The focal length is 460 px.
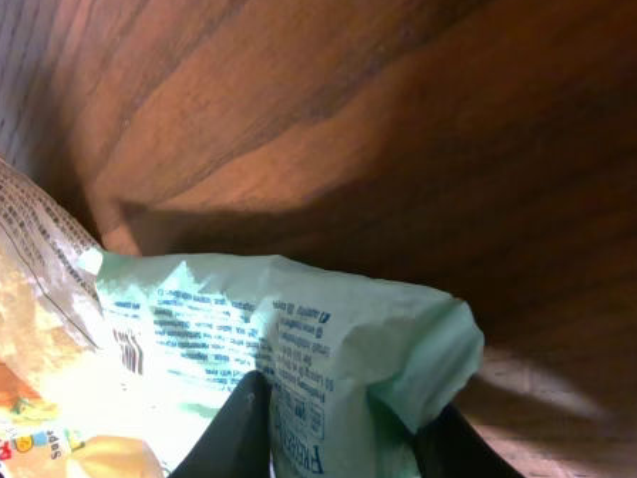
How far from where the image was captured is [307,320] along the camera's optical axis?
0.080 m

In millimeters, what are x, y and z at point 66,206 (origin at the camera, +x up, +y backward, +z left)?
(12, -175, 96)

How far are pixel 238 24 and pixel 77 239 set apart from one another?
0.104 metres

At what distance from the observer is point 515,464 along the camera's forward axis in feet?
0.289

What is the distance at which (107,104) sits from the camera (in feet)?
0.420

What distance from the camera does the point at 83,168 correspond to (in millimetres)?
153

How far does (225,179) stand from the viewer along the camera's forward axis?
0.356 feet

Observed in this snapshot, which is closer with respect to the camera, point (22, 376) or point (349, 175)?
point (349, 175)

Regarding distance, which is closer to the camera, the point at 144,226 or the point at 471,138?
the point at 471,138

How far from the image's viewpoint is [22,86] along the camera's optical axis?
0.158 m

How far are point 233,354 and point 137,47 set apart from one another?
7.6cm

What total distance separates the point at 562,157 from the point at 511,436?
54 mm

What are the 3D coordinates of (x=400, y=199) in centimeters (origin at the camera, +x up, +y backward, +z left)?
(0.7, -8.1, -1.4)

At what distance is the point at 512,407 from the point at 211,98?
0.284 feet

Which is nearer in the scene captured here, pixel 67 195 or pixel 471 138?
pixel 471 138

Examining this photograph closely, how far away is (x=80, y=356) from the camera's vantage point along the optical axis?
0.158 meters

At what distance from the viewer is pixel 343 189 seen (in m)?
0.088

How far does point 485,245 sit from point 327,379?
0.108 ft

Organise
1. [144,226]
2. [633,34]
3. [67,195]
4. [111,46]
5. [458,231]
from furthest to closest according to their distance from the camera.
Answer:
[67,195]
[144,226]
[111,46]
[458,231]
[633,34]

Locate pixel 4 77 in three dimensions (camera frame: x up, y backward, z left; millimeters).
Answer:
(58, -164, 112)

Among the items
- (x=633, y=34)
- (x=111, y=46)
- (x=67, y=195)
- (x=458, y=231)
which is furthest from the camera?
(x=67, y=195)

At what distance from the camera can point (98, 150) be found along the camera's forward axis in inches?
5.54

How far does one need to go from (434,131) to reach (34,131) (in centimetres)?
15.5
